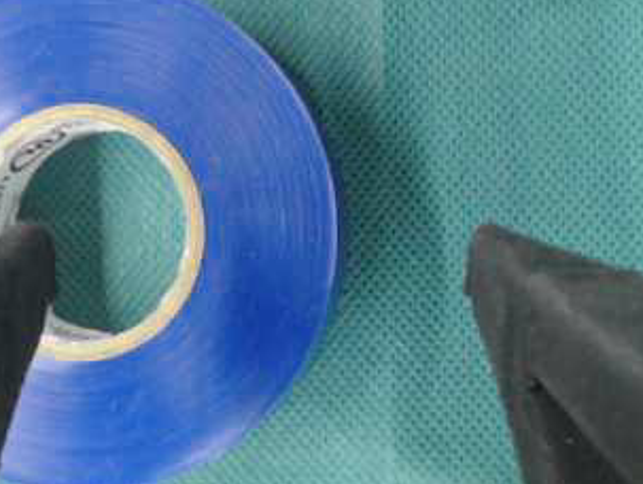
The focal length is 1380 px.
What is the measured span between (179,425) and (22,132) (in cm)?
4.8

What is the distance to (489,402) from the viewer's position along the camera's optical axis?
207 mm

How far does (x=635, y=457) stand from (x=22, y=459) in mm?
112

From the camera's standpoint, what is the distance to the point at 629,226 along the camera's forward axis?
205 millimetres

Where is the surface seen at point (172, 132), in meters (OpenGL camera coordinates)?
(-0.021, 0.016, -0.195)

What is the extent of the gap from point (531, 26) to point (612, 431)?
0.345 ft

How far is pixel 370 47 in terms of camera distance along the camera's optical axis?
21.0 cm

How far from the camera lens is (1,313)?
0.460 ft

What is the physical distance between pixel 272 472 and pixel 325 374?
17 millimetres

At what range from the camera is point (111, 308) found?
21.5 cm

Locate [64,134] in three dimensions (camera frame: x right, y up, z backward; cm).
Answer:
(-3.9, 1.6, -21.0)

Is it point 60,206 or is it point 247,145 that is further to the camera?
point 60,206

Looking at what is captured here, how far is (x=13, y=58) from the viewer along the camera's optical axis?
0.198m

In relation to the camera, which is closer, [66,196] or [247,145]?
[247,145]

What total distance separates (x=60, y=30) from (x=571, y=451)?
4.07 inches

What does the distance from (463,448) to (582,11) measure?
0.222 ft

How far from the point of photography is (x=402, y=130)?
0.210 meters

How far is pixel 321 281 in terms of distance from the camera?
0.192 metres

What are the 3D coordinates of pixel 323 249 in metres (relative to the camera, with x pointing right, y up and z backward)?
(0.000, -0.001, -0.192)

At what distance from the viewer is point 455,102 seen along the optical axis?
20.9cm
